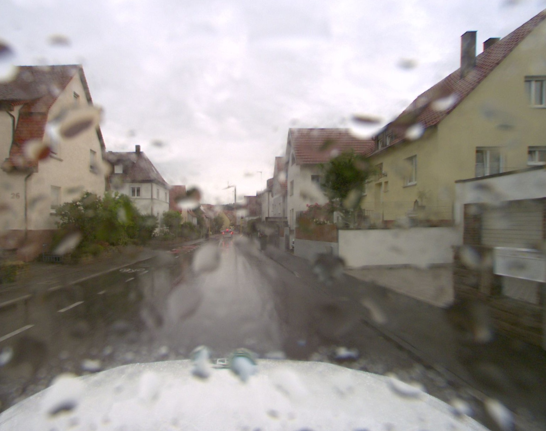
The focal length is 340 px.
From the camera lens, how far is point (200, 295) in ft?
25.7

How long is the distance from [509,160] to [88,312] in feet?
62.4

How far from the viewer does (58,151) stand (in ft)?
53.2

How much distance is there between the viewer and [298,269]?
505 inches

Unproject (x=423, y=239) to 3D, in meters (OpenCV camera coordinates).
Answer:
(5.03, 0.85, 12.74)

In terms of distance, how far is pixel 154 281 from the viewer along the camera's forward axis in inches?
1448

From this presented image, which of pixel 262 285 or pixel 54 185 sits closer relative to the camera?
pixel 262 285

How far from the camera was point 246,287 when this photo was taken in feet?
30.3

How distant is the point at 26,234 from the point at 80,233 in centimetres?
237

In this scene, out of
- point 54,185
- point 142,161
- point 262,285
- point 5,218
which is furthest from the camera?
point 142,161

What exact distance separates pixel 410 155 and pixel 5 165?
722 inches

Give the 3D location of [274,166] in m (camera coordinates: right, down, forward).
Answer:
(-0.14, -6.21, 45.62)

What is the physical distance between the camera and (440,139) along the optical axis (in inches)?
592

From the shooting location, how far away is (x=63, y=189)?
54.9 feet

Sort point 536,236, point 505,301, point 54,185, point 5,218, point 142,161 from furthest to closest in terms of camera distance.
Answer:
point 142,161, point 54,185, point 5,218, point 536,236, point 505,301

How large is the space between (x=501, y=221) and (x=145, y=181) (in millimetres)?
33064

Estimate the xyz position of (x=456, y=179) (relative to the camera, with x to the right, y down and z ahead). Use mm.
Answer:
(7146, -1363, 15097)

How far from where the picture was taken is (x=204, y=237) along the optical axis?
2939 inches

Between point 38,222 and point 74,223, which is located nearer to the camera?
point 38,222

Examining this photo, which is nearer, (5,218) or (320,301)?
(320,301)

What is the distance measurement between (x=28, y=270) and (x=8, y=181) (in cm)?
643

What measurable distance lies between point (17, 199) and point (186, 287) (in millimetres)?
10472

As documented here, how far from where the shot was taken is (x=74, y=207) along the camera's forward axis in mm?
14830
